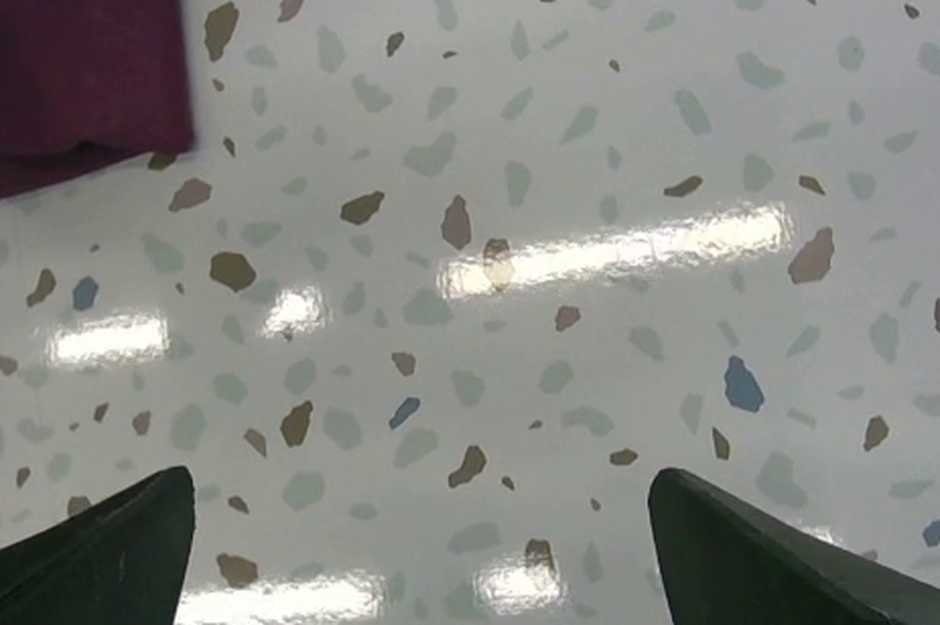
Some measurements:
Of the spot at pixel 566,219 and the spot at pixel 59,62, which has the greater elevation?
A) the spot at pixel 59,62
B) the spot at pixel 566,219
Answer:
A
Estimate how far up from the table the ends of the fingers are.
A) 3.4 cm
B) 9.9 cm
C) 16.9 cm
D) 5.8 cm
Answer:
C
